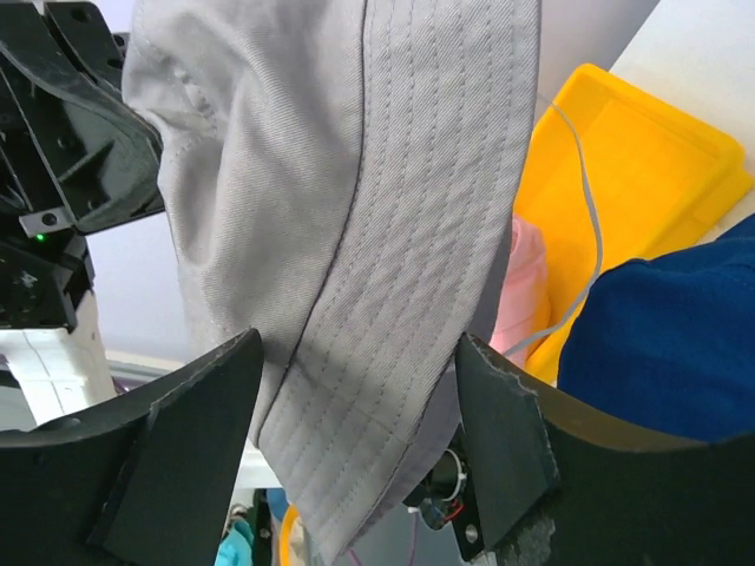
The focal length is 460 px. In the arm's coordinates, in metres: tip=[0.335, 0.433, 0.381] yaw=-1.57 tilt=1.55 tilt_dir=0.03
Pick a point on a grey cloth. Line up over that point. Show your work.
Grey cloth: pixel (347, 136)
Spot straight below the gripper: (358, 341)
Offset right in the image ≈ 0.037 m (measured in the arm's xy plane; from this camera angle, the point appears left of the landing spot)
Offset up in the image ≈ 0.045 m
Image right, in the arm's axes = (cos(yaw), sin(yaw)) = (cos(-1.57), sin(-1.57)) = (0.001, -1.000)
Image up, in the arm's axes = (-sin(yaw), cos(yaw)) = (1.000, 0.001)
Move = offset right * image right + offset up * image up = 0.037 * (0.001, -1.000) + 0.045 * (1.000, 0.001) = (0.045, -0.037) m
Goal = tip + move = (0.335, 0.433) + (0.045, -0.037) = (0.380, 0.396) m
Length of the move = sqrt(0.045^2 + (-0.037)^2) = 0.058 m
Lined up to begin with (within 0.02 m)? 0.058 >= 0.02, so no
